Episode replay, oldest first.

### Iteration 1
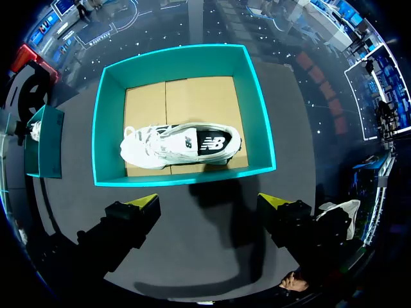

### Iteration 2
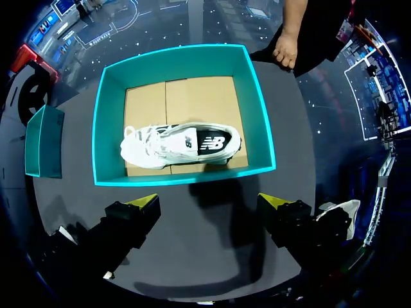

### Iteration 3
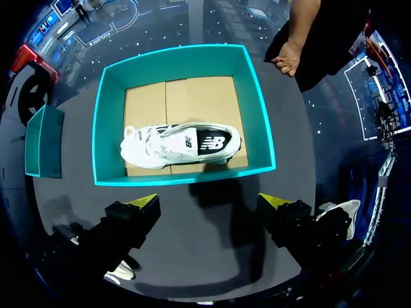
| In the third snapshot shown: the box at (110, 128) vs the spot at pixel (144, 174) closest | The box at (110, 128). |
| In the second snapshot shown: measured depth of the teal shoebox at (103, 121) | 25.5cm. |
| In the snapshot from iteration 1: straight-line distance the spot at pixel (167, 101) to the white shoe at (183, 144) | 18.6cm. |
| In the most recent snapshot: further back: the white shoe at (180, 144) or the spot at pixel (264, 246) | The spot at pixel (264, 246). |
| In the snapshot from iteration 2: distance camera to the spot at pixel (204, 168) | 35.6cm. |
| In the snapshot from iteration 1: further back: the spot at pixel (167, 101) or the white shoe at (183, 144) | The spot at pixel (167, 101). |
